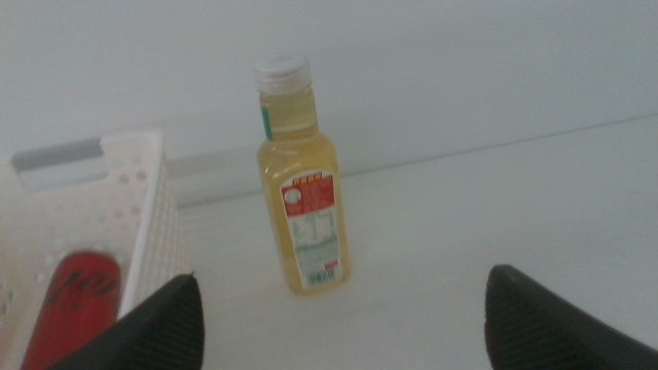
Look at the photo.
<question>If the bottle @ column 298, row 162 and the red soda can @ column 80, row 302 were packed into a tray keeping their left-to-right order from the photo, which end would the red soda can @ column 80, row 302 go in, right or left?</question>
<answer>left</answer>
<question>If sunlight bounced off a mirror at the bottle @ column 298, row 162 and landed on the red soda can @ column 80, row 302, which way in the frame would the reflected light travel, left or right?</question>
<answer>left</answer>
